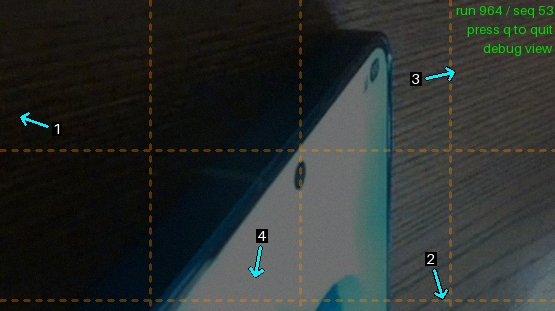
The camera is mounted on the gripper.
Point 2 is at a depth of 160 millimeters.
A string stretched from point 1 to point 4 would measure 35 millimeters.
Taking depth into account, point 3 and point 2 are 66 millimeters apart.
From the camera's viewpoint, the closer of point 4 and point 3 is point 4.
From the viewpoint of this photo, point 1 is 68 millimeters away.
